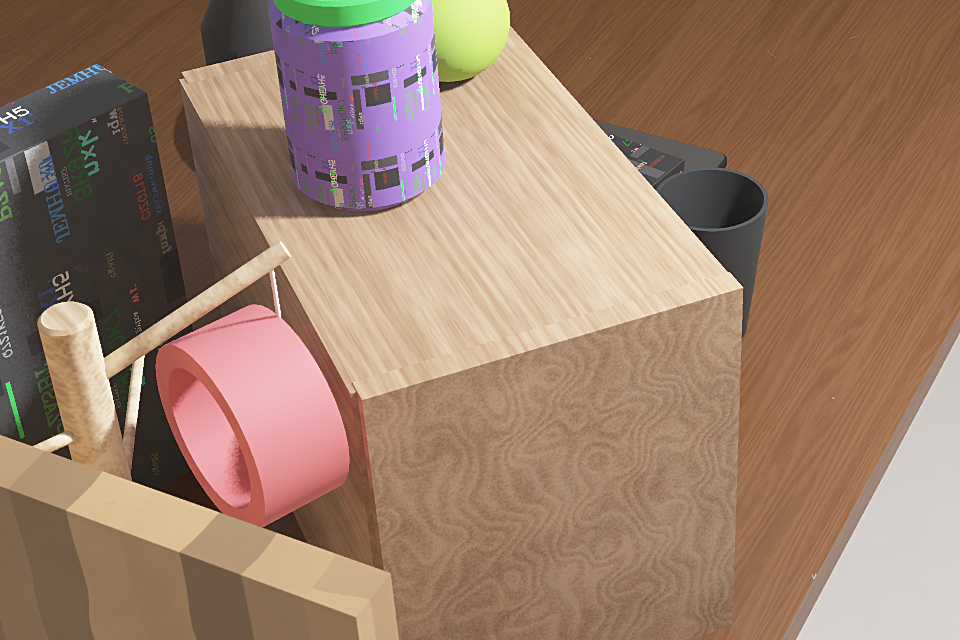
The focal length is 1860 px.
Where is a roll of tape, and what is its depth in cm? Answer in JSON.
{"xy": [259, 411], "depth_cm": 86.4}
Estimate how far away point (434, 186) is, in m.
1.040
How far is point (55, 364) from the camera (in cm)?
85.9
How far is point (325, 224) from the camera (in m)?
1.017
